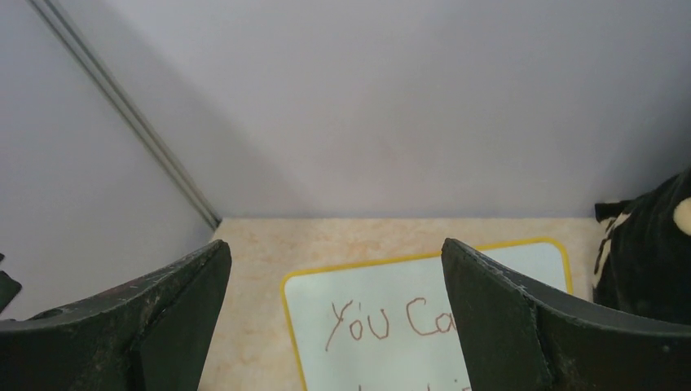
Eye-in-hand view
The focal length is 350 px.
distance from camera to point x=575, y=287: 23.4 inches
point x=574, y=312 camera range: 3.1 inches
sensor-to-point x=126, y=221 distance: 31.1 inches
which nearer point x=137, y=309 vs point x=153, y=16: point x=137, y=309
